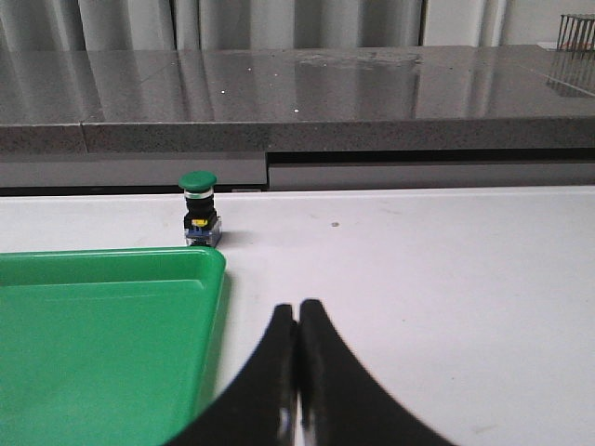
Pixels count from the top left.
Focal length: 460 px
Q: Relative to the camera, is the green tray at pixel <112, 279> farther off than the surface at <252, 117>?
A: no
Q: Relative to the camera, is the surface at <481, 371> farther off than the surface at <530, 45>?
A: no
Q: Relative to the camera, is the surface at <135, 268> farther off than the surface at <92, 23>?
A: no
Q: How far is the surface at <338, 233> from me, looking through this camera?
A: about 511 mm
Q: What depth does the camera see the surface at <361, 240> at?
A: about 498 mm
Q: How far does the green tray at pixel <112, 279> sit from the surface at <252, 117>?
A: about 266 mm
